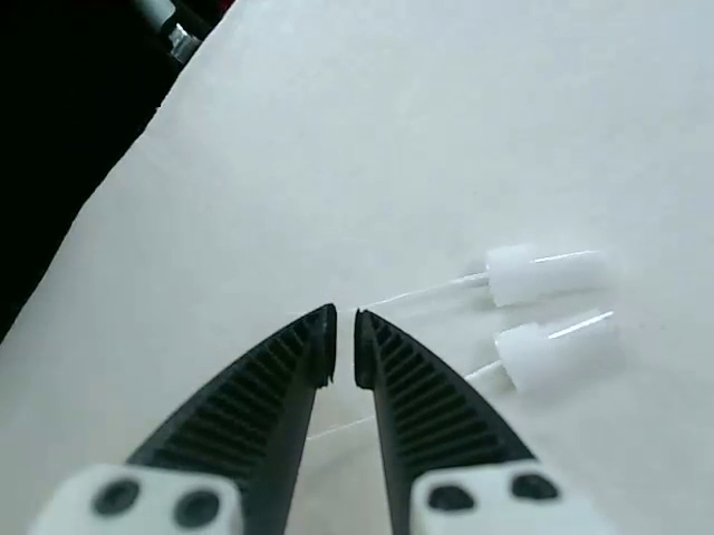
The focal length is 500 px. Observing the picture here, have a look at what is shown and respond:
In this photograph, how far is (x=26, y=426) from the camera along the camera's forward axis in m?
0.328

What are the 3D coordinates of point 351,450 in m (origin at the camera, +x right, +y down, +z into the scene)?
(-0.007, 0.085, 0.232)

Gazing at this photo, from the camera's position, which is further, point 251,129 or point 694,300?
point 251,129

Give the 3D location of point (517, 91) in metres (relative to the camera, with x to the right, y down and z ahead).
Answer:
(0.073, -0.086, 0.246)

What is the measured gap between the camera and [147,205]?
13.31 inches

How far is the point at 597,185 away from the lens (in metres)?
0.217

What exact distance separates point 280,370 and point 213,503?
38 mm

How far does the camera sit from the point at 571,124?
0.229 meters

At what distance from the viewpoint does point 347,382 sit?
0.794 ft

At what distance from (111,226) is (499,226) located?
264mm

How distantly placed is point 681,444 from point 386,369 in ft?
0.427

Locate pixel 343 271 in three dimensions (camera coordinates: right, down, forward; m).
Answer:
(-0.012, 0.002, 0.260)

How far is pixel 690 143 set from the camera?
0.675 feet

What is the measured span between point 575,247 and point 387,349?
12.5 cm

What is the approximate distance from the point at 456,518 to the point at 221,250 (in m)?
0.253

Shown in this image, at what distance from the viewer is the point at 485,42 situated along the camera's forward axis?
261mm

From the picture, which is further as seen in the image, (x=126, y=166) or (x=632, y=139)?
(x=126, y=166)

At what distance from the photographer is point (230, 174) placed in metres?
0.314

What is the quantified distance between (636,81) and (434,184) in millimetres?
98

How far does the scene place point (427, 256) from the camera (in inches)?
9.53

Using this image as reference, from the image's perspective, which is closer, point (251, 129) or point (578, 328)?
point (578, 328)
